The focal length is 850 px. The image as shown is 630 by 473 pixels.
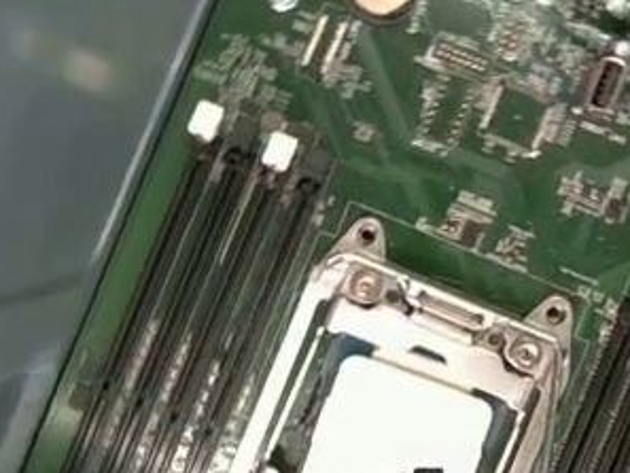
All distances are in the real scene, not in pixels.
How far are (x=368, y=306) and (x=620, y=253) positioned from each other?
0.071 metres

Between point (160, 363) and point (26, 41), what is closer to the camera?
point (26, 41)

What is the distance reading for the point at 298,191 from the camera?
8.89 inches

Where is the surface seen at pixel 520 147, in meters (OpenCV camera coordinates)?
(0.057, -0.025, 0.228)

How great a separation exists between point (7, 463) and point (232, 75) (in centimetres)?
12.2

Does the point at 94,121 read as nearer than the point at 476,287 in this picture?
Yes

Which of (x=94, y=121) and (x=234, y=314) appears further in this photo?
(x=234, y=314)

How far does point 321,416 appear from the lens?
0.742 feet

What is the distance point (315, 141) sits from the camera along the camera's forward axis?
230mm

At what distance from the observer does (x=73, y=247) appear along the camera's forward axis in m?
0.207

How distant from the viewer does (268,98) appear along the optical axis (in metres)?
0.231

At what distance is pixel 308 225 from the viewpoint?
230 mm

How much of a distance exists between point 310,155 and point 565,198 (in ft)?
0.236

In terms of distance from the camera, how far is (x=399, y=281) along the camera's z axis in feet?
0.743

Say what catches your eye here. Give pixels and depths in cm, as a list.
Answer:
- cpu cover (427,306): 22.5 cm

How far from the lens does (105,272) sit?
0.237 meters

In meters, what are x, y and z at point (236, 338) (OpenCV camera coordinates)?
(-0.021, 0.027, 0.232)

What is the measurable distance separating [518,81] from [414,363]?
8.2 cm
